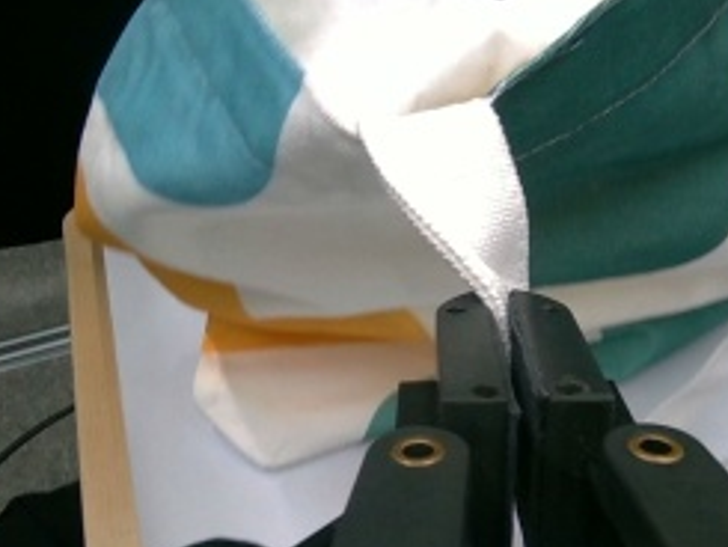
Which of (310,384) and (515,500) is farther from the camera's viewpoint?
(310,384)

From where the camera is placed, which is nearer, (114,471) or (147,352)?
(114,471)

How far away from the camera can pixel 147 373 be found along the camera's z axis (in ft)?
1.15

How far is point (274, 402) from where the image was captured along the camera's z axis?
30.7 cm

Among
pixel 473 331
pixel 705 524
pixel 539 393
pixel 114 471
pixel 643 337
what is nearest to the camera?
pixel 705 524

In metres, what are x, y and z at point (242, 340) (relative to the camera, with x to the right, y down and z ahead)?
(-0.058, 0.033, 0.325)

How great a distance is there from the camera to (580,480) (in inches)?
2.92

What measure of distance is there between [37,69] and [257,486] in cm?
91.3

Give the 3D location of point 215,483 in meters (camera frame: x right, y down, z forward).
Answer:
(-0.066, 0.094, 0.296)

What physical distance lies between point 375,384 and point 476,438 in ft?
0.77

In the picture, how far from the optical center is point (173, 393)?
13.32 inches

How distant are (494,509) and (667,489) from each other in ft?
0.08

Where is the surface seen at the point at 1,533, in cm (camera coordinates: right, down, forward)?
(-20.8, 15.1, 39.5)

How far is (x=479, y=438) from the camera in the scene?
77 mm

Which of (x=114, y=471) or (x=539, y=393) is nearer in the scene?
(x=539, y=393)

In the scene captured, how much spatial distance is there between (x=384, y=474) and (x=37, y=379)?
1.34 m

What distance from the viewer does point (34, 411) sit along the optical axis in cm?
120.5

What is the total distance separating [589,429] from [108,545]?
0.26 meters

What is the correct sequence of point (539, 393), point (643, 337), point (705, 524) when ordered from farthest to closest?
1. point (643, 337)
2. point (539, 393)
3. point (705, 524)

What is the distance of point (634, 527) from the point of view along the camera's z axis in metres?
0.06

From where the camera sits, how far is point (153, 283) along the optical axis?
0.41 m

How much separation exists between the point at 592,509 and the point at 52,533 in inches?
15.65

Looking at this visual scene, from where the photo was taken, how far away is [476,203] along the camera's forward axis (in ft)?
0.36
